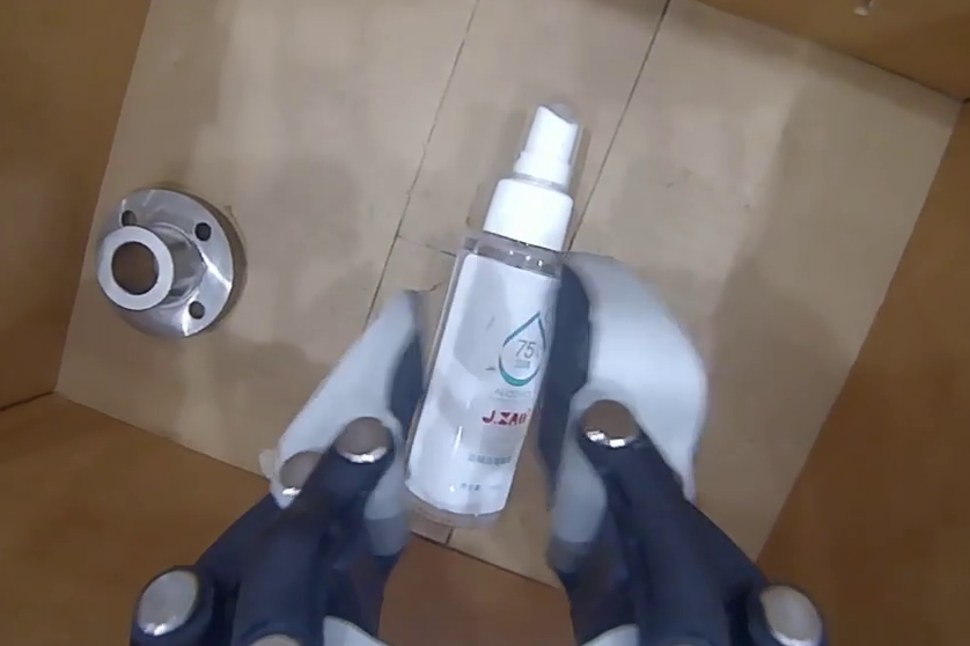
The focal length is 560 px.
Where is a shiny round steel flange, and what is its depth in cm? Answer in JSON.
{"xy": [167, 254], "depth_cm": 19.2}
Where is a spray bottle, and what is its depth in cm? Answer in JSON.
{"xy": [491, 347], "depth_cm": 16.3}
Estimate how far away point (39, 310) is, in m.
0.204
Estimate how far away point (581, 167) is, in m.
0.201
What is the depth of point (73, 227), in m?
0.207
